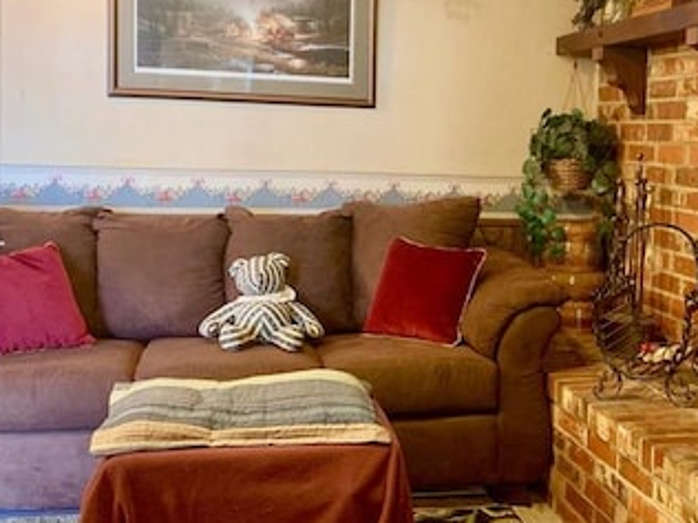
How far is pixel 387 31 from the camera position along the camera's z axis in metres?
4.65

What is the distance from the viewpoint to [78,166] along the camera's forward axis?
453cm

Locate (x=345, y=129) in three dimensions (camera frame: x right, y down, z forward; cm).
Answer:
(-1, -57, 466)

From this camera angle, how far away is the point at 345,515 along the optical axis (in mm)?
2692

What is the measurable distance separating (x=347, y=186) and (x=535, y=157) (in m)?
0.83

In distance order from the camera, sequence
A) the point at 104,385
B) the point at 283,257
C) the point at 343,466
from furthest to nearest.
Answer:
1. the point at 283,257
2. the point at 104,385
3. the point at 343,466

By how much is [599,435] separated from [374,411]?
735mm

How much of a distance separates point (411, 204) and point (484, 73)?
2.44 feet

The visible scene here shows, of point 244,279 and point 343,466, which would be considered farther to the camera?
point 244,279

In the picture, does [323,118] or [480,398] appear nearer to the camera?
[480,398]

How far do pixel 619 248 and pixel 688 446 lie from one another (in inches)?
53.7

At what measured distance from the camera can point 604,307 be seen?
13.5 feet

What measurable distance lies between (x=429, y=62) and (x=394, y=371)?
1662mm

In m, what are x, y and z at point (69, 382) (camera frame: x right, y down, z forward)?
(-0.87, 0.38, 3.49)

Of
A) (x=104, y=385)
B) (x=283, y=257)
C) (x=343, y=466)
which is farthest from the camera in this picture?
(x=283, y=257)

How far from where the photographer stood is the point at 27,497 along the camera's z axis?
11.5ft

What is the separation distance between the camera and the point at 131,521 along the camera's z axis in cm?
265

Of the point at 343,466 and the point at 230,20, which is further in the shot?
the point at 230,20

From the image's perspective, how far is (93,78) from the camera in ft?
14.8

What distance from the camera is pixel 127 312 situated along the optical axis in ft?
13.4

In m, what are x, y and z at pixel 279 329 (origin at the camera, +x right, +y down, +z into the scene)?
(-0.24, 0.24, 3.87)

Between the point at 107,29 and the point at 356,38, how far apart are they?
102 centimetres

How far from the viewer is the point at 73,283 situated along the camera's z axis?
4090 mm
